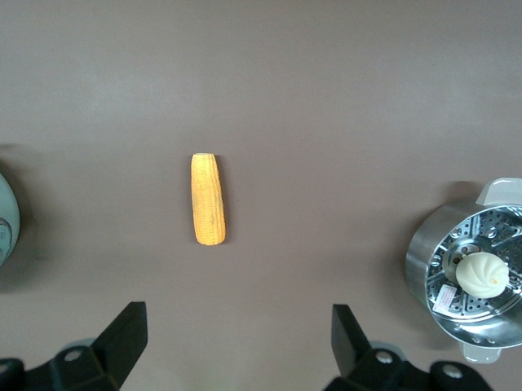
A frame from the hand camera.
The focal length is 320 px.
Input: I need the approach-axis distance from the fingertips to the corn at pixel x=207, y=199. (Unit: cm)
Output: 34.9 cm
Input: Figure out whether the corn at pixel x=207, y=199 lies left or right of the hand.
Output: left
